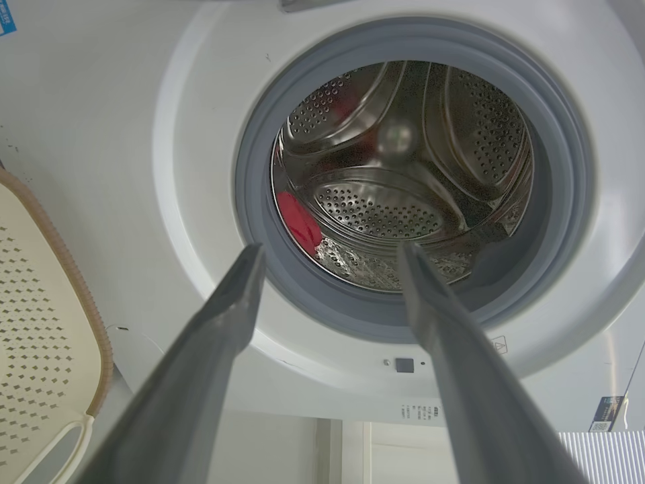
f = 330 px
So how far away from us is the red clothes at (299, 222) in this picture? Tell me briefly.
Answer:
The camera sees the red clothes at (299, 222) at a depth of 20.6 inches.
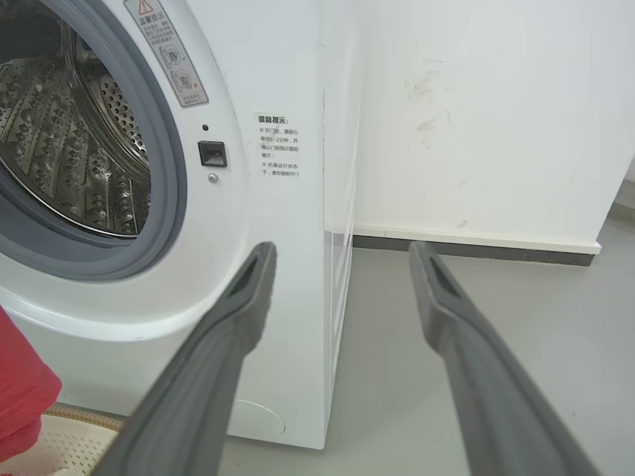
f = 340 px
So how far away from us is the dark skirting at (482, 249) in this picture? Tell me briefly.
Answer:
The camera sees the dark skirting at (482, 249) at a depth of 36.7 inches.
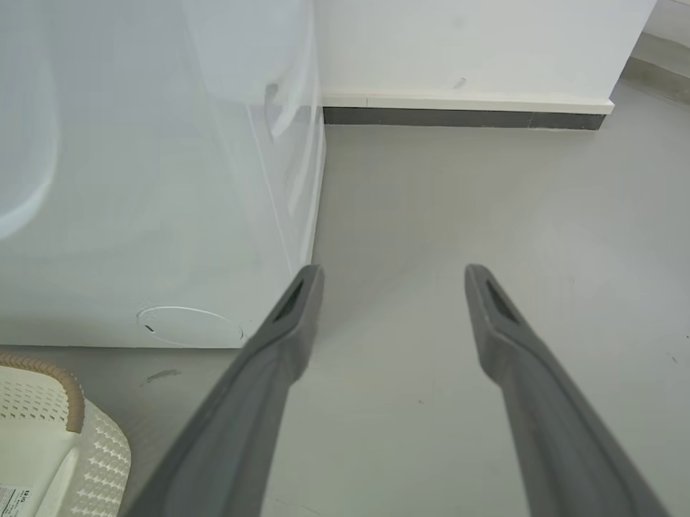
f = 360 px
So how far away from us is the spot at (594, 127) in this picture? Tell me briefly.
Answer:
The camera sees the spot at (594, 127) at a depth of 31.5 inches.
